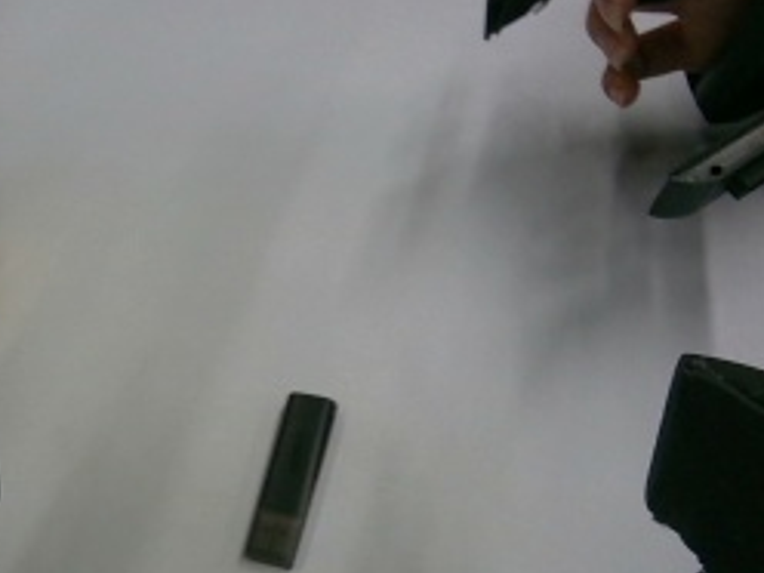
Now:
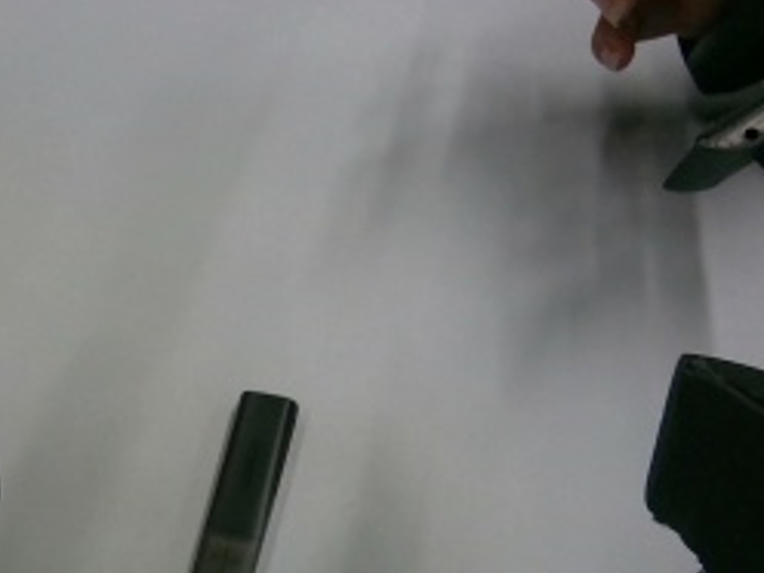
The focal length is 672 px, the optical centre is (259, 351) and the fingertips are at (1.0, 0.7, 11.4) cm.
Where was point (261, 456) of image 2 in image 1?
[305, 447]
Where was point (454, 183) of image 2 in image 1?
[479, 208]
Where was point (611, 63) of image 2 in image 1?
[618, 100]
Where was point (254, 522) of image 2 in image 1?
[299, 501]
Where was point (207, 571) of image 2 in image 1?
[260, 542]
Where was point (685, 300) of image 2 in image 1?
[689, 310]
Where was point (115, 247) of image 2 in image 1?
[175, 271]
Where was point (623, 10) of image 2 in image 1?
[624, 56]
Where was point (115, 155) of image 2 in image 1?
[176, 189]
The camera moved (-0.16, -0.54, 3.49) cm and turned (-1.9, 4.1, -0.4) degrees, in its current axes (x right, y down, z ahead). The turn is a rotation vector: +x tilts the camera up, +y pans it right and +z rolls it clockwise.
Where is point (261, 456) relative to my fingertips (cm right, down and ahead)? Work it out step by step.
Same point in image 1: (305, 447)
Lens distortion: small
Without the rotation = (305, 447) rotated by (1.9, -4.1, 0.4) degrees = (256, 424)
Parallax in y = 424 − 456 = -32 px
Pixels from centre = 424 − 351 = 73 px
Depth = (focal length × move down − pixels from centre × move ahead) / parallax = (672 × (-0.54) − 73 × 3.49) / (-32) = (-362.88 − 254.77) / (-32) = -617.65 / (-32) = 19.3 cm
Right of the camera = (x − centre x) × depth / focal length = (261 − 259) × 19.3 / 672 = 0.1 cm
Down from the camera = (y − centre y) × depth / focal length = (456 − 351) × 19.3 / 672 = 3.0 cm
From the fingertips = (right, down, depth) − fingertips = (0.1, 3.0, 19.3) − (1.0, 0.7, 11.4) = (-0.9, 2.3, 7.9) cm
Would the fingertips close on that exact spot? no
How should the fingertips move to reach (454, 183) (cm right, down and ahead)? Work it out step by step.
Same point in image 1: (479, 208)
Lens distortion: small
Without the rotation = (479, 208) rotated by (1.9, -4.1, 0.4) degrees = (429, 189)
Parallax in x = 429 − 454 = -25 px
Pixels from centre = 429 − 259 = 170 px
Depth = (focal length × move right − pixels from centre × move ahead) / parallax = (672 × (-0.16) − 170 × 3.49) / (-25) = (-107.52 − 593.3) / (-25) = -700.82 / (-25) = 28.0 cm
Right of the camera = (x − centre x) × depth / focal length = (454 − 259) × 28.0 / 672 = 8.1 cm
Down from the camera = (y − centre y) × depth / focal length = (183 − 351) × 28.0 / 672 = -7.0 cm
From the fingertips = (right, down, depth) − fingertips = (8.1, -7.0, 28.0) − (1.0, 0.7, 11.4) = (7.1, -7.7, 16.6) cm
Would the fingertips close on that exact spot? no
